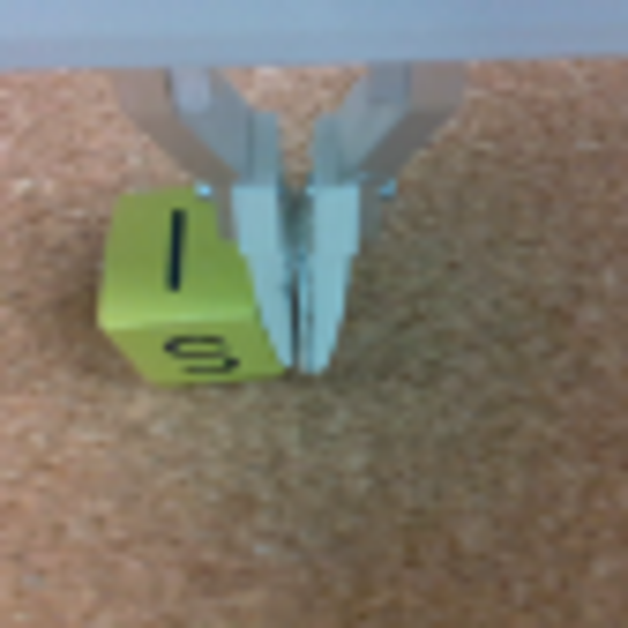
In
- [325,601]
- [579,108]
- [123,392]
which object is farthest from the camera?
[579,108]

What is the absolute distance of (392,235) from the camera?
21.1cm

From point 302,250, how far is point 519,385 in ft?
0.208

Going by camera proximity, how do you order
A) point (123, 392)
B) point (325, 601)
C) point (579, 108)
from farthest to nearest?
1. point (579, 108)
2. point (123, 392)
3. point (325, 601)

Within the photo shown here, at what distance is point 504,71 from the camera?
235 mm

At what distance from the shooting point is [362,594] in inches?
6.79

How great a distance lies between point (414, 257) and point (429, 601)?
0.281ft

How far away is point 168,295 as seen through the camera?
0.181m

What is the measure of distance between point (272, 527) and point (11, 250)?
4.06 inches

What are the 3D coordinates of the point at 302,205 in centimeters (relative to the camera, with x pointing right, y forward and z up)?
(-0.4, 17.3, 2.4)

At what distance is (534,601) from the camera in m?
0.171

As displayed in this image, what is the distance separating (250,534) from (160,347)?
50mm

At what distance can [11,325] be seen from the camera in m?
0.203

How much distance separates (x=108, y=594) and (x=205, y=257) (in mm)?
78

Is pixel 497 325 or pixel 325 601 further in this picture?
pixel 497 325

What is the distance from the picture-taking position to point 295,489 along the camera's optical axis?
18.3 centimetres

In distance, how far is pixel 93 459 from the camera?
187mm

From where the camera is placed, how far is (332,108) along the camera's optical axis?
231 mm

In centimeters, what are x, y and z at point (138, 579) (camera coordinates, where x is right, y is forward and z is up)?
(-4.1, 17.5, -5.9)

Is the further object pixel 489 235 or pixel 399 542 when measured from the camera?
pixel 489 235

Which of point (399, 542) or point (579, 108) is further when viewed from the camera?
point (579, 108)

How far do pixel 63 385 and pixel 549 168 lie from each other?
0.142 m

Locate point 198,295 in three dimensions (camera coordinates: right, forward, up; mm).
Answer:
(-28, 180, 5)
